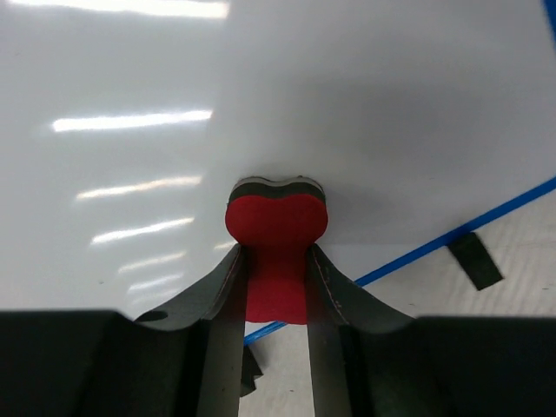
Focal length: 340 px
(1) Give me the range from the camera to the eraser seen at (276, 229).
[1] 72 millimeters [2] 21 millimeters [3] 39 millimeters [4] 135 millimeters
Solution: 4
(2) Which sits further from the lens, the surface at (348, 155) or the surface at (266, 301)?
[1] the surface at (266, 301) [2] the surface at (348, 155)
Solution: 1
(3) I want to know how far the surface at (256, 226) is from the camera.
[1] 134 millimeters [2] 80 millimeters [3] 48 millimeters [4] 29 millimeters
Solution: 1
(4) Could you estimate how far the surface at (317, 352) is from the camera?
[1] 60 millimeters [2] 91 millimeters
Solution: 2
